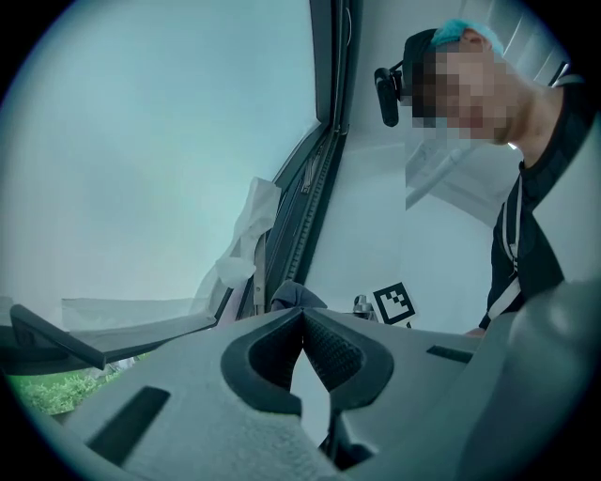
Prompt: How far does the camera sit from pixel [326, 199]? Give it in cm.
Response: 43.2

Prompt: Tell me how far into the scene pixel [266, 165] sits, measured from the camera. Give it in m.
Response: 0.348

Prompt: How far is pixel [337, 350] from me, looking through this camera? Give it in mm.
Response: 67

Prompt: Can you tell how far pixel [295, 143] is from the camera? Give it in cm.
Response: 42.1

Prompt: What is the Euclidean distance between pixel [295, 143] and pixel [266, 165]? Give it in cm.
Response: 16.3

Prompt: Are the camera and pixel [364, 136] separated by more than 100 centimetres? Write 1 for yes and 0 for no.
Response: 0

